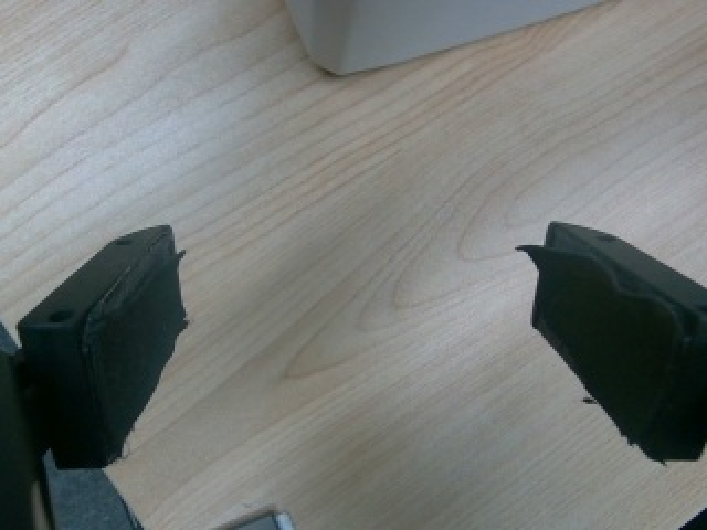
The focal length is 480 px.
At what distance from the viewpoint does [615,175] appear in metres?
0.19

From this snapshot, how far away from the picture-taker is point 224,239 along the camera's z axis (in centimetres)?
16.9

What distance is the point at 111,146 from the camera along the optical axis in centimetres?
16.4

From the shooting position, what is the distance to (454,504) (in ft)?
0.58

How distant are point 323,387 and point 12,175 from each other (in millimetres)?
132

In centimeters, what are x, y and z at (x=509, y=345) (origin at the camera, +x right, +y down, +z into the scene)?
(5.7, 3.0, 18.1)

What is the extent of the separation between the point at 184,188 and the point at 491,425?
14.1cm

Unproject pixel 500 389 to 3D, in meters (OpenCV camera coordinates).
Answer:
(0.054, 0.046, 0.180)

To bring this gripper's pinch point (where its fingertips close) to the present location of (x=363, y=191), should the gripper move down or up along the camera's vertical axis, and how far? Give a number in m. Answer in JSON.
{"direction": "up", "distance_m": 0.022}

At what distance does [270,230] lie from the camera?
0.17 m

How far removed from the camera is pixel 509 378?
0.18m

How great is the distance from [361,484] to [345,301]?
0.07 m

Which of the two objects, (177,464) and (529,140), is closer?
(177,464)

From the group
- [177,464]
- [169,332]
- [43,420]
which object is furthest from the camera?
[177,464]

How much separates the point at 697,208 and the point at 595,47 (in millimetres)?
74

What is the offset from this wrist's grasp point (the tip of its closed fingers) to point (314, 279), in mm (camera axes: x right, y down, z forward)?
(-13, 10, 65)

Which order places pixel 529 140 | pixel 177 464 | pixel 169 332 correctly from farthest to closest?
1. pixel 529 140
2. pixel 177 464
3. pixel 169 332

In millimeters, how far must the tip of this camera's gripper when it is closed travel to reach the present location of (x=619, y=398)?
59

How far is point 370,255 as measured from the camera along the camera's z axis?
17.5cm

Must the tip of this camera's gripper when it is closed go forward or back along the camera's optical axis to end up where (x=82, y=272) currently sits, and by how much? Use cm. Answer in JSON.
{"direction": "back", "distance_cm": 2.4}

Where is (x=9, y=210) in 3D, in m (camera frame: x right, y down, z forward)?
(-0.119, -0.019, 0.159)

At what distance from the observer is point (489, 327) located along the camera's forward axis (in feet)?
0.59

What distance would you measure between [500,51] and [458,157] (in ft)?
0.14

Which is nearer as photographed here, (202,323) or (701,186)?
(202,323)

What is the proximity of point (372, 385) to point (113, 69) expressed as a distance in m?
0.15

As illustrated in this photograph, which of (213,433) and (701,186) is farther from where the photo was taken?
(701,186)

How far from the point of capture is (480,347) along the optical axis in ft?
0.59
